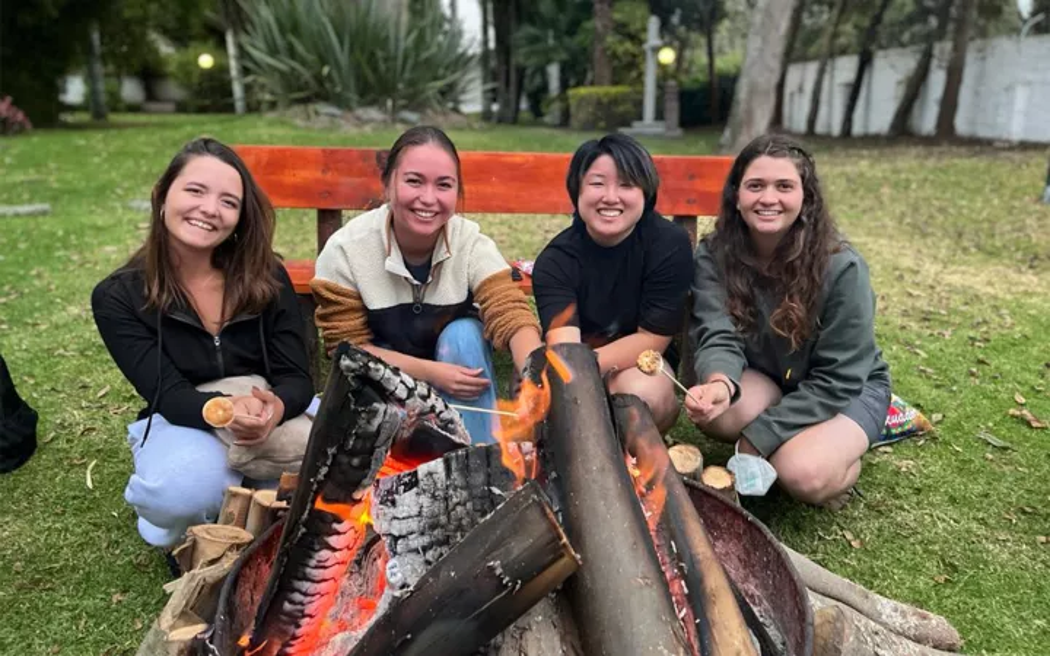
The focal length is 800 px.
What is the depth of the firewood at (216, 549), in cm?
231.8
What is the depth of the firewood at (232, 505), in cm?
248.8
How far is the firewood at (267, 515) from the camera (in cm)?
245.7
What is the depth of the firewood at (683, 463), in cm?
253.7
